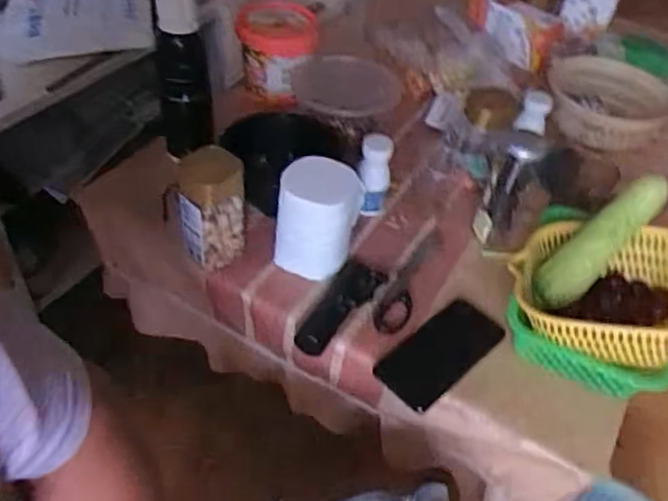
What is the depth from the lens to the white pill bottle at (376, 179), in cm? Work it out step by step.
Edge pixels: (378, 132), (368, 216)
Physical size across the line of sight ≈ 11.6 cm
Size in pixels = √((378 − 368)² + (216 − 132)²) = 85 px
Focal length ≈ 620 px
Distance = focal length × physical size / size in pixels = 620 × 11.6 / 85 = 84.6 cm
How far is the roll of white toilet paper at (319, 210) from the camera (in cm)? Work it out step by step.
Edge pixels: (318, 155), (318, 281)
Physical size across the line of sight ≈ 15.2 cm
Size in pixels = 281 − 155 = 126 px
Distance = focal length × physical size / size in pixels = 620 × 15.2 / 126 = 74.8 cm
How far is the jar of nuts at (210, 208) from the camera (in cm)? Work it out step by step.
Edge pixels: (210, 145), (210, 270)
Physical size across the line of sight ≈ 15.2 cm
Size in pixels = 270 − 145 = 125 px
Distance = focal length × physical size / size in pixels = 620 × 15.2 / 125 = 75.4 cm
